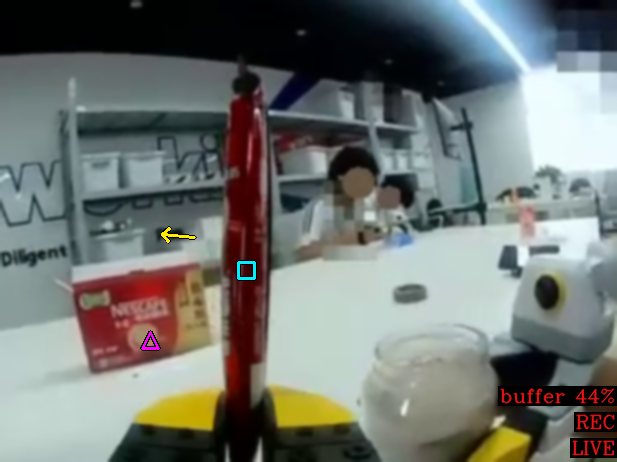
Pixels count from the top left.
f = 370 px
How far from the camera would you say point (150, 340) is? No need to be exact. The depth is 0.6m.
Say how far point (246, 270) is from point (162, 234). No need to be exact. I'd say 3.0m.
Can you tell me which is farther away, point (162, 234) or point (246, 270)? My answer is point (162, 234).
